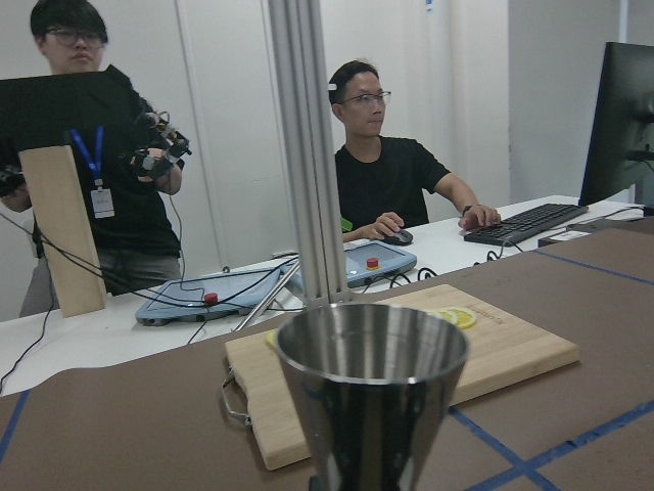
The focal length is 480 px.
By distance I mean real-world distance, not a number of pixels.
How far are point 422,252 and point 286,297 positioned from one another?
0.415 metres

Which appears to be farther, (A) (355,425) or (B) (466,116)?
(B) (466,116)

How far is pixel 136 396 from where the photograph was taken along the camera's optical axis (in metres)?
0.535

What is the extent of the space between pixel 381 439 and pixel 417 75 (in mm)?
2921

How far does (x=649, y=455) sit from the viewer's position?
35.3 centimetres

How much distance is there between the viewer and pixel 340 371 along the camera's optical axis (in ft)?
0.464

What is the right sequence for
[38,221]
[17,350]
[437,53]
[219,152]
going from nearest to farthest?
[17,350], [38,221], [219,152], [437,53]

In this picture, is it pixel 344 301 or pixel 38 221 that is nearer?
pixel 344 301

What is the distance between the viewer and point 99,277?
1164 mm

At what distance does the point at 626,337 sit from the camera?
1.713 ft

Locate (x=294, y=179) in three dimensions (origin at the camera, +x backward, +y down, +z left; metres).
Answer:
(-0.633, -0.091, 0.044)

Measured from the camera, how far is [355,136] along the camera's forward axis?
1669mm

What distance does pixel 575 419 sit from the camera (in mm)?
403

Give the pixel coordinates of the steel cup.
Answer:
(374, 377)

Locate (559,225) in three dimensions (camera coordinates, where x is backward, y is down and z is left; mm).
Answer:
(-1356, -65, -662)

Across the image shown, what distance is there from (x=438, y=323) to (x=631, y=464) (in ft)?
1.056

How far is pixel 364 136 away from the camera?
165.3cm

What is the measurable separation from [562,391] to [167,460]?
1.202ft
